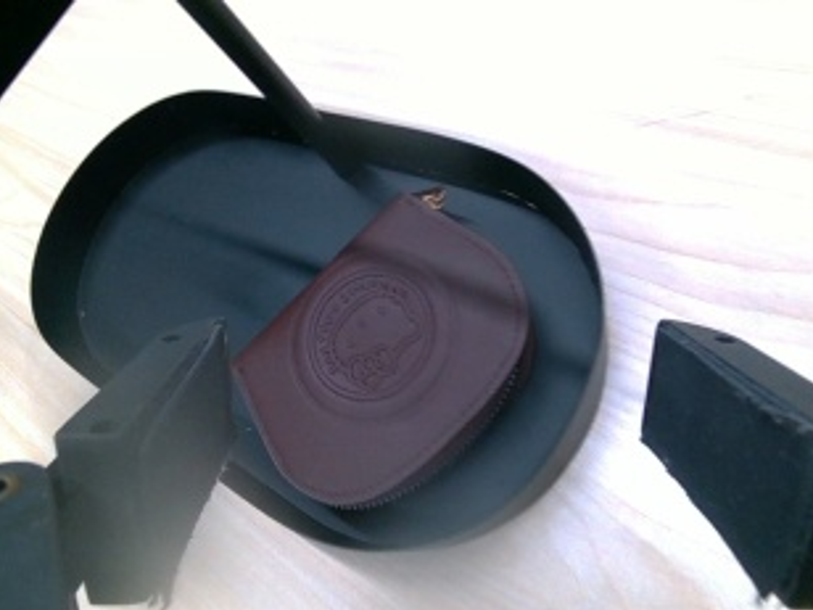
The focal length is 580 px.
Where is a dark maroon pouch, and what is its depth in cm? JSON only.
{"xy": [389, 378], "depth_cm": 19.1}
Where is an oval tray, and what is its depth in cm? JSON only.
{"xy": [91, 209], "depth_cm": 32.1}
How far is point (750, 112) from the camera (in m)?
0.206
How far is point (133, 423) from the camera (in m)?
0.068
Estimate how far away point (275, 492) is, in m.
0.222
